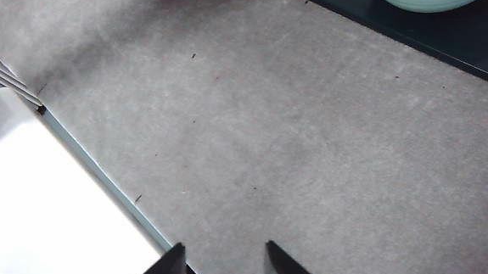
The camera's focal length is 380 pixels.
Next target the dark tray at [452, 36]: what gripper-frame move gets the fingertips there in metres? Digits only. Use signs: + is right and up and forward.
(0.176, 0.056, 0.207)
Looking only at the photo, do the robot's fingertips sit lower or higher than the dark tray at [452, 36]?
lower
